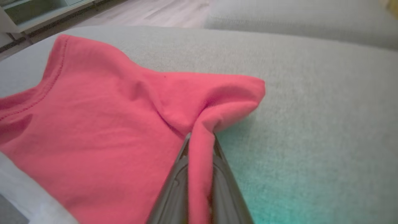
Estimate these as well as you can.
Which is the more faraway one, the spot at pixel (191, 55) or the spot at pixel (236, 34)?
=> the spot at pixel (236, 34)
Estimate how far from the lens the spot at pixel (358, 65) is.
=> 17cm
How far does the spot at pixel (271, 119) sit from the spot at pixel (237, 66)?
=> 8cm
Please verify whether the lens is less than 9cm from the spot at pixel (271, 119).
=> no
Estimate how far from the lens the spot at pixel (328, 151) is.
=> 11cm
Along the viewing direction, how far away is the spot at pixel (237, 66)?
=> 18cm
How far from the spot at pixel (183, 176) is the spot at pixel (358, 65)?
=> 24cm
